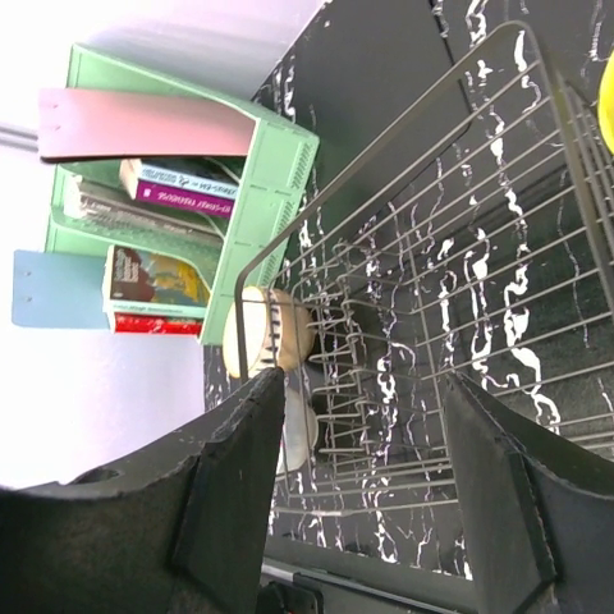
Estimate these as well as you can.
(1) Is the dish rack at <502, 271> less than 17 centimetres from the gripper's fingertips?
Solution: No.
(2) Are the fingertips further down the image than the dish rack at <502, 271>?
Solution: Yes.
